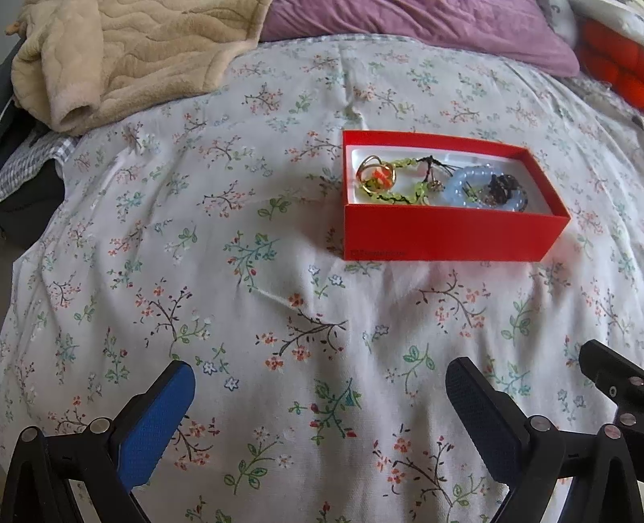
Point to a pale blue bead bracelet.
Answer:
[462, 188]

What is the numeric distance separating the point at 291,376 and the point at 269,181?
183 mm

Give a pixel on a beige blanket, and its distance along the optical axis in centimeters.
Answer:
(133,52), 40.2 centimeters

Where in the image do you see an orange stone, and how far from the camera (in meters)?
[376, 177], 0.210 meters

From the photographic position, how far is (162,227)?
0.845 ft

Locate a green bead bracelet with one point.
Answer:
[402, 197]

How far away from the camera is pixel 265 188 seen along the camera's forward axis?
26.7 cm

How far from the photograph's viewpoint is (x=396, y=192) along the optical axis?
8.20 inches

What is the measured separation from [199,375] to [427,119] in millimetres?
369

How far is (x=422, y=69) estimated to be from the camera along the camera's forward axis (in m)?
0.348

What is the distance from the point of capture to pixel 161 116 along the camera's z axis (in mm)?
371

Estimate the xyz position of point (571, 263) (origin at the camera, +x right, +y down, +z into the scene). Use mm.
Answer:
(224, -6, 197)

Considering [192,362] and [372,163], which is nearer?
[192,362]

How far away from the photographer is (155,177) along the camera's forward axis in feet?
1.078

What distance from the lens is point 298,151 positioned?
29.2cm

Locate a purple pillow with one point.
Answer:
[423, 24]

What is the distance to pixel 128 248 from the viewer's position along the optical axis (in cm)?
25.7

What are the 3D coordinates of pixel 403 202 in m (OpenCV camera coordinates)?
(0.057, -0.049, 0.201)

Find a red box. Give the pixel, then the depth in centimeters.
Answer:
(447, 237), 19.6 centimeters

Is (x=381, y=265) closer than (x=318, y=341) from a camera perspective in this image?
No

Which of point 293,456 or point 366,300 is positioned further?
point 366,300

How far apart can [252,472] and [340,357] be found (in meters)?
0.091
